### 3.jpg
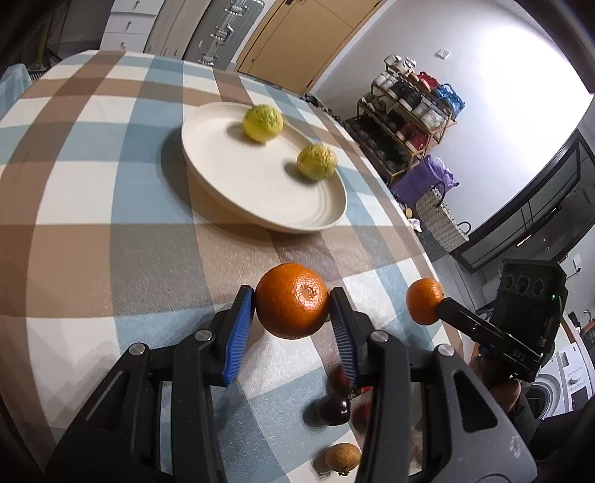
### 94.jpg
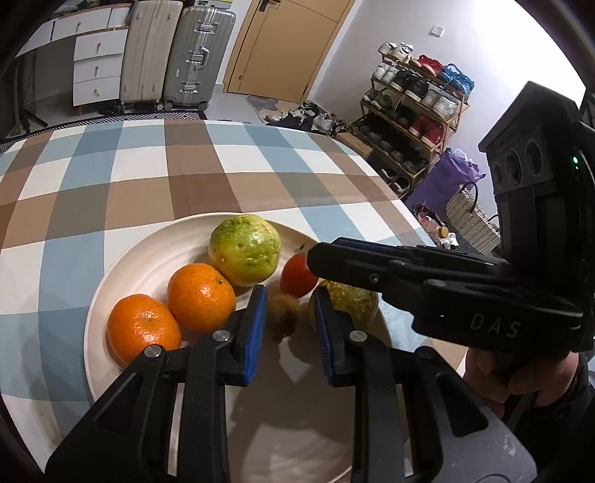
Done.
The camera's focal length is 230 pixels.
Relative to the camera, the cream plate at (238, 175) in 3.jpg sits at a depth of 21.5 centimetres.
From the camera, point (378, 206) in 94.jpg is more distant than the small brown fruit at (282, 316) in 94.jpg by 20.2 centimetres.
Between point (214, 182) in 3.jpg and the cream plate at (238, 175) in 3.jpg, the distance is 3.3 centimetres.
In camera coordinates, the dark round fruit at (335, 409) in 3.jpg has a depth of 11.5 centimetres.
